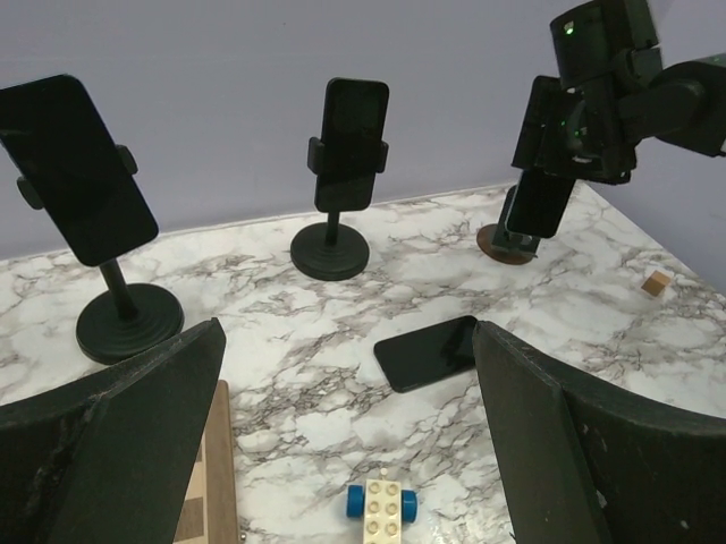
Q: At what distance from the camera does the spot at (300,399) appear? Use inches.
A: 18.7 inches
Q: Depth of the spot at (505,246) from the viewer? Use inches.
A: 25.7 inches
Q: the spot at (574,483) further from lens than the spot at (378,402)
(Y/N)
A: N
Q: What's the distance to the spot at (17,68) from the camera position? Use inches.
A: 17.7 inches
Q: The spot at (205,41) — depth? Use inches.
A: 19.6 inches
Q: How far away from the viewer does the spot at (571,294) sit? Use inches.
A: 25.4 inches
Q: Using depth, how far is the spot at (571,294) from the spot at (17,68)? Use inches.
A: 28.5 inches
